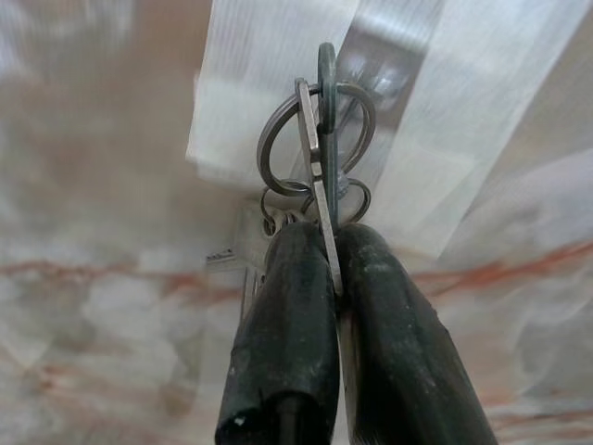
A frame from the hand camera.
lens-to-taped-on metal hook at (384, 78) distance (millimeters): 101
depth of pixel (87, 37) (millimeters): 97
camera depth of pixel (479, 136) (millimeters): 112
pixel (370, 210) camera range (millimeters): 129
